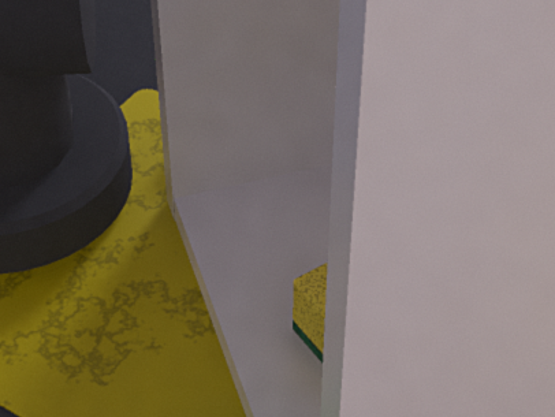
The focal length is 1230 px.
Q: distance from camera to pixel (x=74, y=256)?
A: ~0.618 m
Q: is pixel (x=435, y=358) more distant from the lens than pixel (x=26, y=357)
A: No
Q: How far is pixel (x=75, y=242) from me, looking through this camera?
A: ~0.611 m
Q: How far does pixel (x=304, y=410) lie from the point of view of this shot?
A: ~0.534 m
